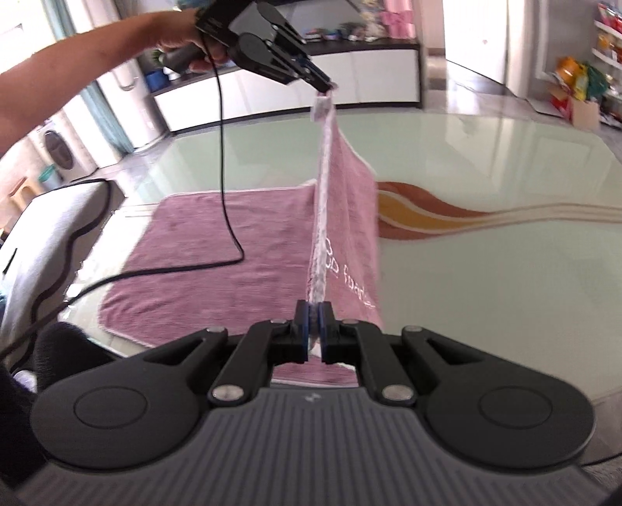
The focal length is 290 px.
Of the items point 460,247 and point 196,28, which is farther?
point 460,247

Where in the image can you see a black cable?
[221,175]

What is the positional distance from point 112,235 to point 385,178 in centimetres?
59.1

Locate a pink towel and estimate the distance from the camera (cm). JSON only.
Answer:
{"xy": [194, 249], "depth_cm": 45.1}

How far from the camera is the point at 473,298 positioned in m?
0.309

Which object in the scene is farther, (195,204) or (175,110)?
(175,110)

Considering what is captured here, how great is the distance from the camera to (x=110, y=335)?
379 millimetres

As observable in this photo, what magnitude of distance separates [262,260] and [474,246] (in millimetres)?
296

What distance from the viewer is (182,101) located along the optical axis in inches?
72.39

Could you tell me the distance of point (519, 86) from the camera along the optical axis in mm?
1527

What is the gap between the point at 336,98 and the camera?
1.717m

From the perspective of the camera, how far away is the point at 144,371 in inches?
2.24

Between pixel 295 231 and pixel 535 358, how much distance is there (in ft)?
1.219

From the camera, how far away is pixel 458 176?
446 millimetres

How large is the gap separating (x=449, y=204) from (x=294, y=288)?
0.862 feet

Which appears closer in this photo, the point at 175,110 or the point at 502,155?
the point at 502,155

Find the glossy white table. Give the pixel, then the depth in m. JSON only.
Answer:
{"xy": [485, 272], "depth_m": 0.325}

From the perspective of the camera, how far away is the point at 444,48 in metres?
2.206

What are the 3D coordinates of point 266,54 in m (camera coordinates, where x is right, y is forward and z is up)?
(-0.048, 0.257, 0.197)

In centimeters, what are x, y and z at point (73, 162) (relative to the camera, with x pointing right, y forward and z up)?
(-229.4, 201.4, 77.4)
